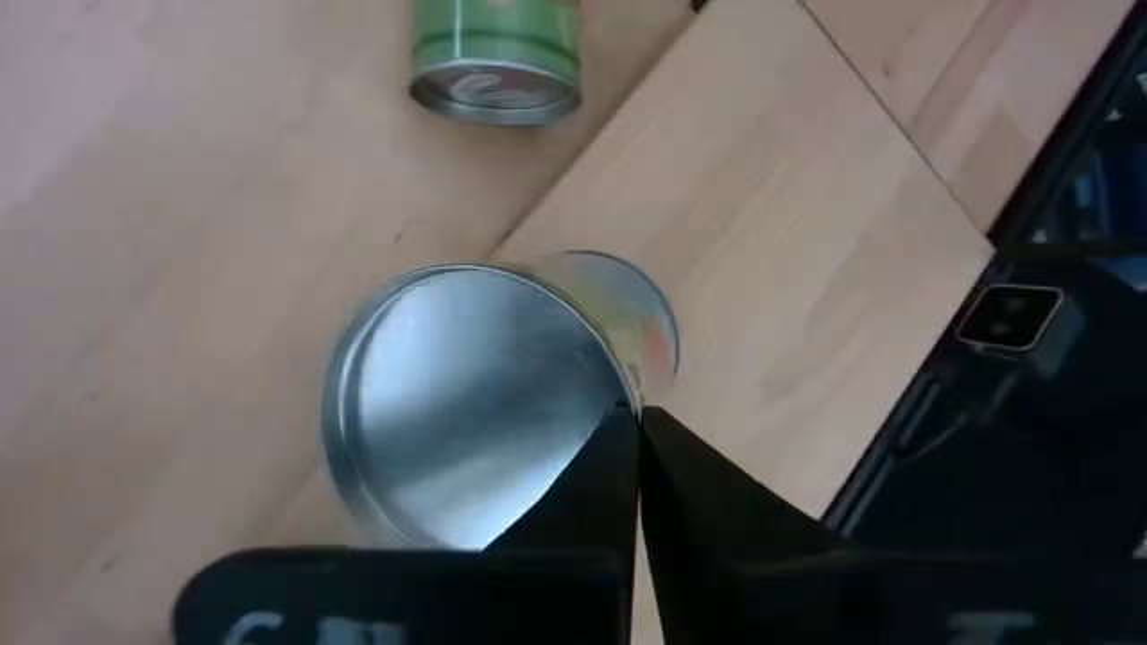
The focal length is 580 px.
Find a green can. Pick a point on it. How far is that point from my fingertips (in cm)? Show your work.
Where the fingertips would meet: pixel (632, 430), depth ≈ 11.0 cm
Green can: pixel (495, 45), depth ≈ 19.7 cm
Forward = object depth − fingertip depth = 19.7 − 11.0 = 8.7 cm
Right of the fingertips ≈ -3.8 cm
Down from the fingertips ≈ -11.6 cm
Total distance = √(forward² + right² + down²) = √(8.7² + (-3.8)² + (-11.6)²) = 15.0 cm
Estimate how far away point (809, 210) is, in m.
0.271
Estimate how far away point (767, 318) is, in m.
0.268
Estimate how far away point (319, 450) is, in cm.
24.8
